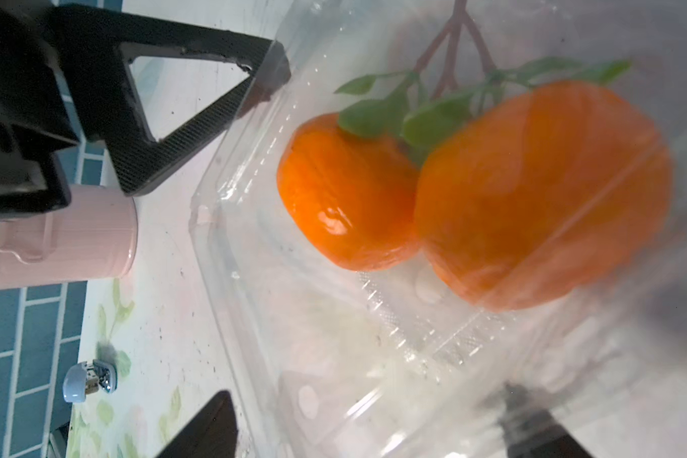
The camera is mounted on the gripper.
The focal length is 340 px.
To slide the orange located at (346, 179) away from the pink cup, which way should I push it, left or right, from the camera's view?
Right.
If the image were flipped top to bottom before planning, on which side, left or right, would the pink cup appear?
Left.
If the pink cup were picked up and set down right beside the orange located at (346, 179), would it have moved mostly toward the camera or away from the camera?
Toward the camera.
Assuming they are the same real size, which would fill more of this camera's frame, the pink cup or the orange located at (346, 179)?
The orange.
